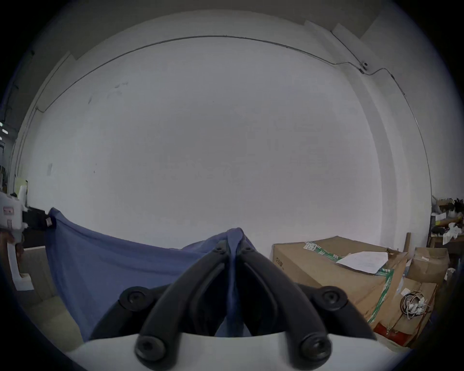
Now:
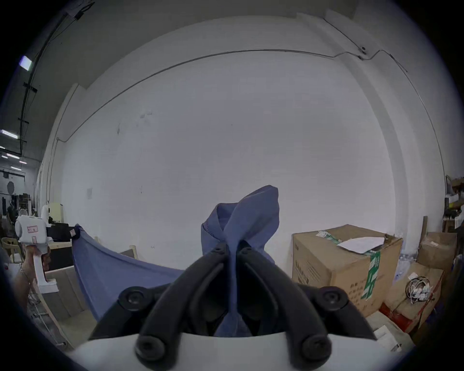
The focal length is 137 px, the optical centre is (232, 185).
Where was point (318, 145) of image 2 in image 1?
[311, 139]
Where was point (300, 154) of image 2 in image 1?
[290, 146]
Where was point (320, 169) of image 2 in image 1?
[312, 168]
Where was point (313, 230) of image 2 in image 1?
[299, 241]
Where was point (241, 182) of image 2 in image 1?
[211, 170]
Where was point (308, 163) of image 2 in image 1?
[299, 158]
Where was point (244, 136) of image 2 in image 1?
[224, 116]
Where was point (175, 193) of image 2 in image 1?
[127, 176]
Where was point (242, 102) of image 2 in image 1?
[229, 81]
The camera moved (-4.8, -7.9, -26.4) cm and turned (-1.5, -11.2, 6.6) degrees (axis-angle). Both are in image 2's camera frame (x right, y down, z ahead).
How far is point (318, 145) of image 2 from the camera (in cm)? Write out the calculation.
In image 1: (311, 139)
Lens distortion: too large to triangulate
Depth ≈ 98.3 cm
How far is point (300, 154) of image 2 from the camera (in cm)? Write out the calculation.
In image 1: (290, 146)
Lens distortion: too large to triangulate
Depth ≈ 100.3 cm
